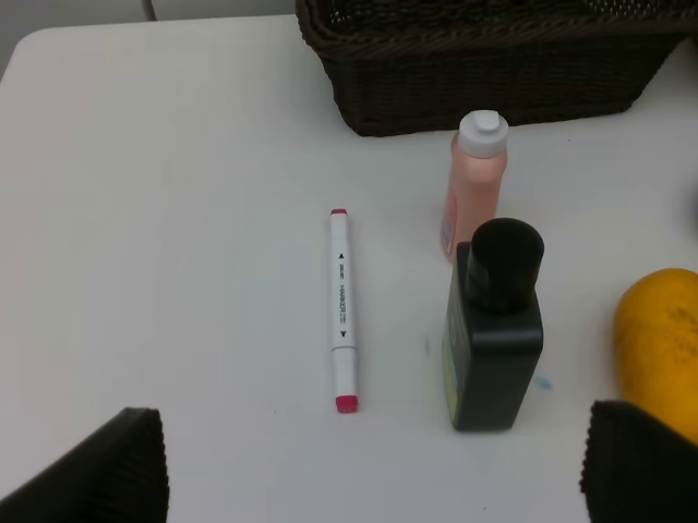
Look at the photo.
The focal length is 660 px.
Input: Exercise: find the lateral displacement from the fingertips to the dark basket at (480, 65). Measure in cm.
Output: right: 8.7 centimeters
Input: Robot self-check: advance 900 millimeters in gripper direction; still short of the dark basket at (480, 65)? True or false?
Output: false
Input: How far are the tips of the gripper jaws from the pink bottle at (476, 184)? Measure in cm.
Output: approx. 28.5 centimeters
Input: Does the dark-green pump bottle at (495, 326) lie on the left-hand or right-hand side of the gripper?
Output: right
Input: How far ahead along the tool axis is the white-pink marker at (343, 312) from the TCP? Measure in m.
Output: approx. 0.268 meters
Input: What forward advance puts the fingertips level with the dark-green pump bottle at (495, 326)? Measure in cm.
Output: approx. 16.4 centimeters
